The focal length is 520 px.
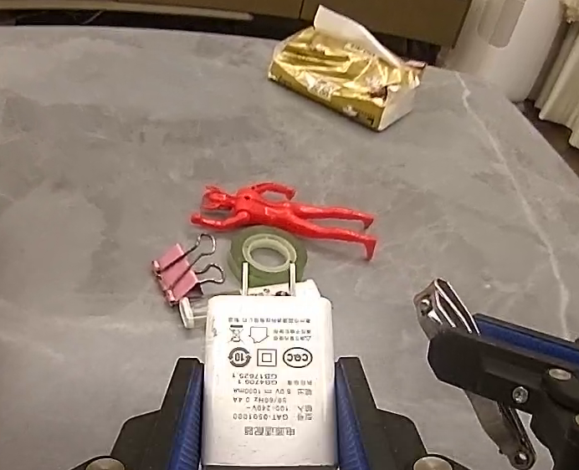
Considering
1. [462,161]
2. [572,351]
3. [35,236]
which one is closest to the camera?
[572,351]

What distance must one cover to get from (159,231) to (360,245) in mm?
138

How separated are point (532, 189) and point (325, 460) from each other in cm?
46.3

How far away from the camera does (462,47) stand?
1.740m

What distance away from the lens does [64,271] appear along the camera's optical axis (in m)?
0.281

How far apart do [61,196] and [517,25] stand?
5.728 feet

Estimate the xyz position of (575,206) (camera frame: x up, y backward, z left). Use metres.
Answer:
(0.030, -0.484, -0.302)

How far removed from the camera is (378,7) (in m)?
1.549

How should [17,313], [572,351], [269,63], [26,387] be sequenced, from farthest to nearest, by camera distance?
[269,63]
[17,313]
[26,387]
[572,351]

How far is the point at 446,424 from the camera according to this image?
26.3 centimetres

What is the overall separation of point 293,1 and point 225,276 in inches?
55.15

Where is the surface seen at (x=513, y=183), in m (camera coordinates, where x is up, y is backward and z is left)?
(0.052, -0.482, -0.226)

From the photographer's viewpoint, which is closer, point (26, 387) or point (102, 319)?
point (26, 387)

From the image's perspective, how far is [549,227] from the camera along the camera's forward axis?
43.9 cm

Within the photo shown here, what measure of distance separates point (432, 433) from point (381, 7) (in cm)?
156.9

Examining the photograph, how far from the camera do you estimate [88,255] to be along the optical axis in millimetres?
294

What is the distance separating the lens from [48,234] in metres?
0.298

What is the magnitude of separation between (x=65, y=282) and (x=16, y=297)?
31mm

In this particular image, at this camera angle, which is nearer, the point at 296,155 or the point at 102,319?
the point at 102,319

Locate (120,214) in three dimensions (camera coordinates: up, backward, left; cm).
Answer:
(1.4, -32.6, 11.1)

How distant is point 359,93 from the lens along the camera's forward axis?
481 millimetres

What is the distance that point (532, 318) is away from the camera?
1.123 ft
